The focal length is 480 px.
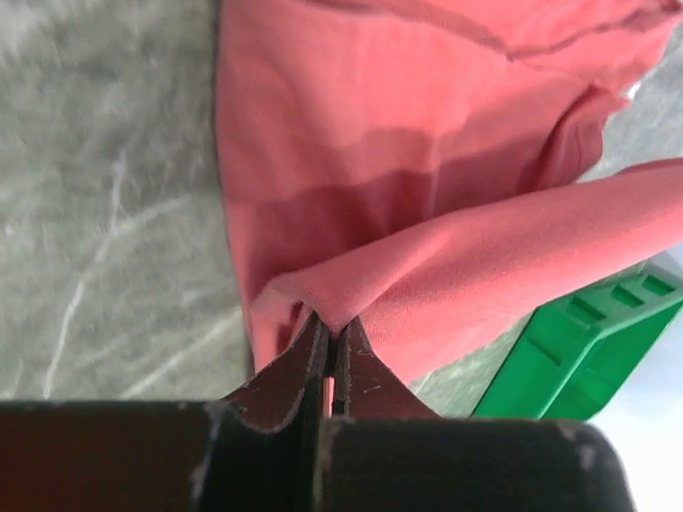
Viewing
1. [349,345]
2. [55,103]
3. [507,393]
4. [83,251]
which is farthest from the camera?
[507,393]

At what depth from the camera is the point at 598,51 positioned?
0.255 m

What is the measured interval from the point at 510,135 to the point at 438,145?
62 millimetres

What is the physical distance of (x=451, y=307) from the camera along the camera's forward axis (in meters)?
0.162

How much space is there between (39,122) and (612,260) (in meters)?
0.198

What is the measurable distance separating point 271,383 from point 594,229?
14.3cm

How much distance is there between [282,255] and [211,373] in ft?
0.254

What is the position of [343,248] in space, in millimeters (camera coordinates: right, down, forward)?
(1, -3, 210)

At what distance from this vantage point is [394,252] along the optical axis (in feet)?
0.500

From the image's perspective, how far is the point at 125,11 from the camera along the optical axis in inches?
5.13

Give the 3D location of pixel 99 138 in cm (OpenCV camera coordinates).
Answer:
(-7.2, -3.5, 14.4)

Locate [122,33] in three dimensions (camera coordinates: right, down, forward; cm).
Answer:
(-6.0, -6.1, 13.3)

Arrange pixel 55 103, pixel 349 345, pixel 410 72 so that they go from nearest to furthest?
pixel 349 345 < pixel 55 103 < pixel 410 72

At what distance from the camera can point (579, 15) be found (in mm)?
237

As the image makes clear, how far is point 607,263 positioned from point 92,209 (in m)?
0.186

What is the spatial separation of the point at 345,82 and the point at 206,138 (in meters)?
0.052

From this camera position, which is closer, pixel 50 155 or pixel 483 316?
pixel 50 155

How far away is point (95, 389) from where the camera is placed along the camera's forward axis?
195 mm

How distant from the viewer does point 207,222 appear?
0.183m

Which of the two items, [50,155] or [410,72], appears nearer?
[50,155]

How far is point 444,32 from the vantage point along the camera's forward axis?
7.19 inches

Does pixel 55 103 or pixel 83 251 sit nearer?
pixel 55 103

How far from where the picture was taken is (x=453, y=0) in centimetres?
18.6
